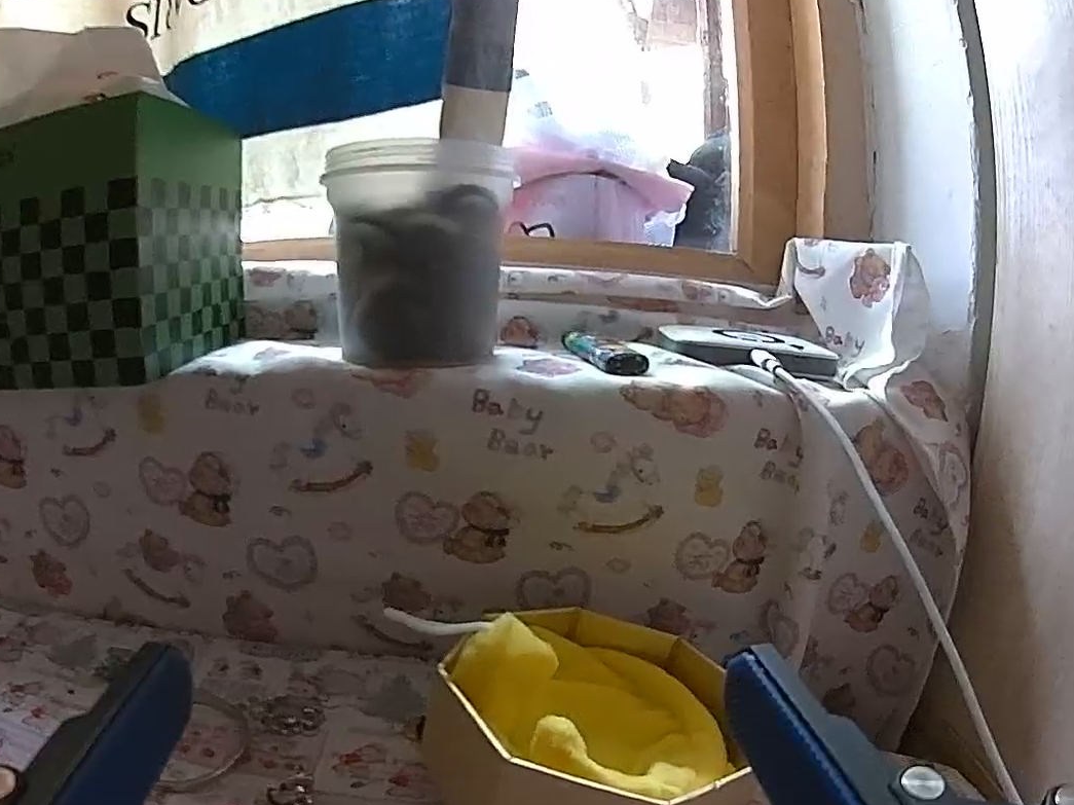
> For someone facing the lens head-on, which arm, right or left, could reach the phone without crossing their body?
Left.
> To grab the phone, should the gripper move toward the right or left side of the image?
Right.
